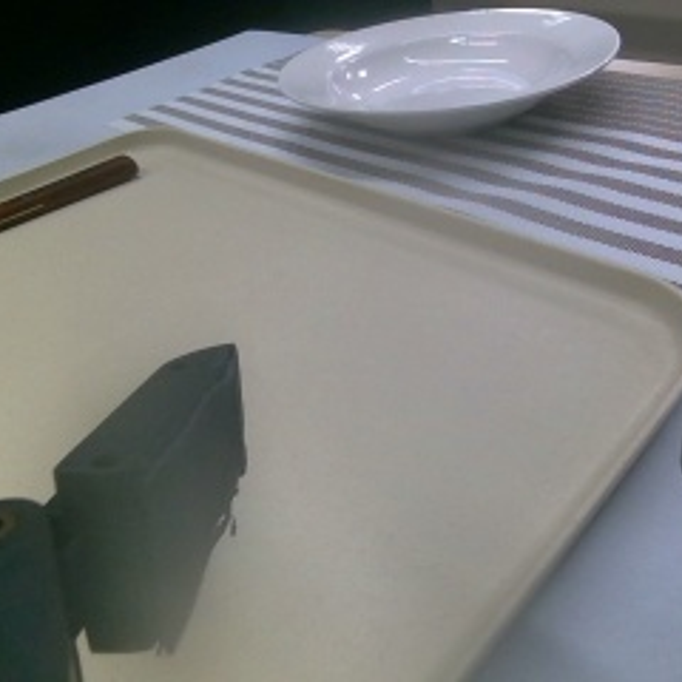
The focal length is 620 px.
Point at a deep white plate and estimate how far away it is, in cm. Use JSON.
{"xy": [436, 75], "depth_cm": 43.9}
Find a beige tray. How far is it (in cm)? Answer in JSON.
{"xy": [464, 359], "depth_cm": 20.8}
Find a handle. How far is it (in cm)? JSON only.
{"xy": [115, 171], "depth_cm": 35.8}
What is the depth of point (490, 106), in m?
0.31
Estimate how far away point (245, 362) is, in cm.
22.0
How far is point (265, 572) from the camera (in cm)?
15.5
